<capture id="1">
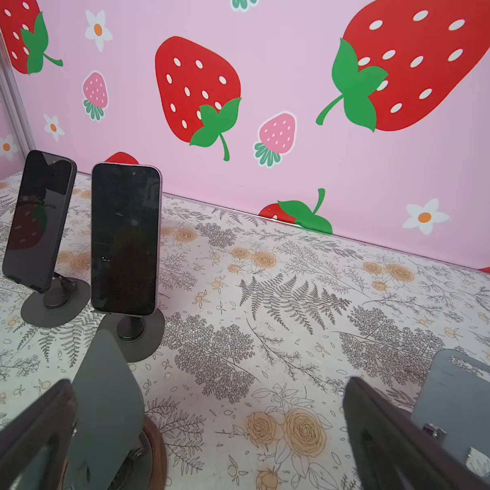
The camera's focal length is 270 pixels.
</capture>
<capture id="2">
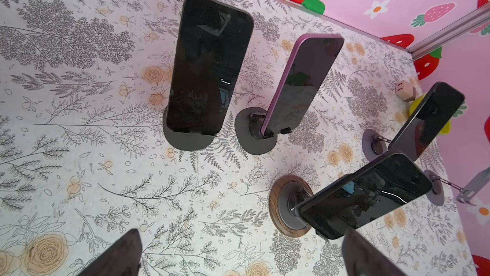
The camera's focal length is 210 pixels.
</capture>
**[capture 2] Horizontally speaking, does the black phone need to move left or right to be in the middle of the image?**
left

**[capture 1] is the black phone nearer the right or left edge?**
left

